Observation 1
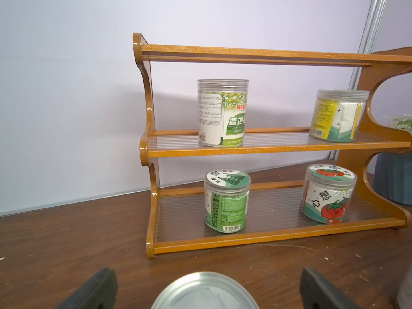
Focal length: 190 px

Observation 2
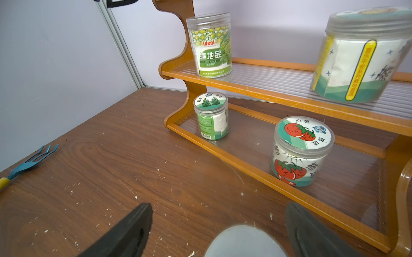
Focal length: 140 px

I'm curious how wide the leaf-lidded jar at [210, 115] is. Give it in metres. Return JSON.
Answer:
{"value_m": 0.073}
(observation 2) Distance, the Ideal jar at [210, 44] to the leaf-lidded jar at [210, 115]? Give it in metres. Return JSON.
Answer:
{"value_m": 0.132}
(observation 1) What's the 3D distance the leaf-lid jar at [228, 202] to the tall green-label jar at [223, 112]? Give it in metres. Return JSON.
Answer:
{"value_m": 0.137}
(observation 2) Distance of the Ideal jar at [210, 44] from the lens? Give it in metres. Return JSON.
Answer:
{"value_m": 0.266}
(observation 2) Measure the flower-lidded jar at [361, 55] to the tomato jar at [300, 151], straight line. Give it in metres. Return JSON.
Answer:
{"value_m": 0.123}
